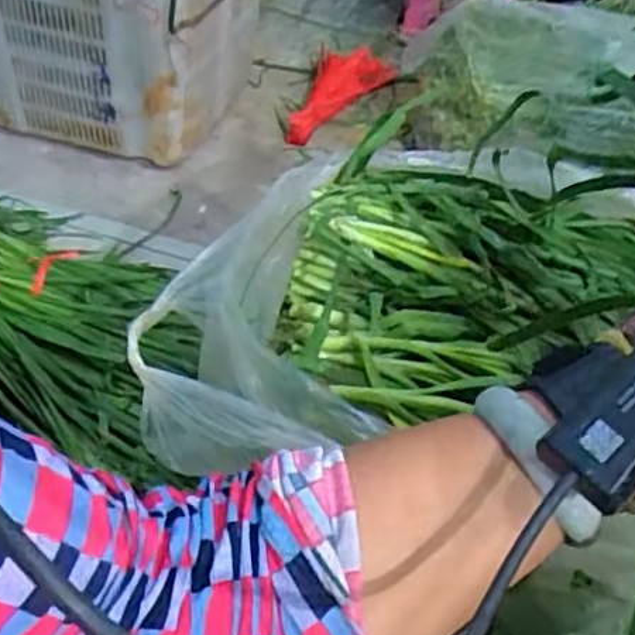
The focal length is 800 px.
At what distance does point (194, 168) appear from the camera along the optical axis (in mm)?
1337

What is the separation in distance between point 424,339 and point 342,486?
8.14 inches

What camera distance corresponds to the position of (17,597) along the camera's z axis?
0.711 ft

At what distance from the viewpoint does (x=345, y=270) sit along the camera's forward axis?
0.53m

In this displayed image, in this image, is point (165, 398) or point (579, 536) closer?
point (579, 536)

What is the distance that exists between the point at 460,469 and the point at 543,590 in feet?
0.63

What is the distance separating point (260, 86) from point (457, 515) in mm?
1423

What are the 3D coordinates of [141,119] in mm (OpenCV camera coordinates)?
(-289, -326, 1339)

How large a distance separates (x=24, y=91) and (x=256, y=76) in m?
0.47

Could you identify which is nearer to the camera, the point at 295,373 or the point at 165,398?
the point at 295,373

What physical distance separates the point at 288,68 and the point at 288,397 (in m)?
1.29

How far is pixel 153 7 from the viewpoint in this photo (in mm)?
1158

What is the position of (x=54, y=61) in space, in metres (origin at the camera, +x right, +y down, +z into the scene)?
(-0.423, -0.411, 1.312)

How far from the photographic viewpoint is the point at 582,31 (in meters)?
1.12

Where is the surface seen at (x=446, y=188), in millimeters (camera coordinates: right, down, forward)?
(102, -102, 639)

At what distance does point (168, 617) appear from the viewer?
0.819ft

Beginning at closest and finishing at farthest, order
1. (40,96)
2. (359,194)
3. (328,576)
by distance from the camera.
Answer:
(328,576)
(359,194)
(40,96)

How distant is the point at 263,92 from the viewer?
5.116 ft

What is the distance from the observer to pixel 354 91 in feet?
4.97

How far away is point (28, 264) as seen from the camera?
0.92 meters

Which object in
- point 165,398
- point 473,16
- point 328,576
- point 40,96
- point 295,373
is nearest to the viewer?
point 328,576

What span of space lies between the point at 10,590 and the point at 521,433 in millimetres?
178
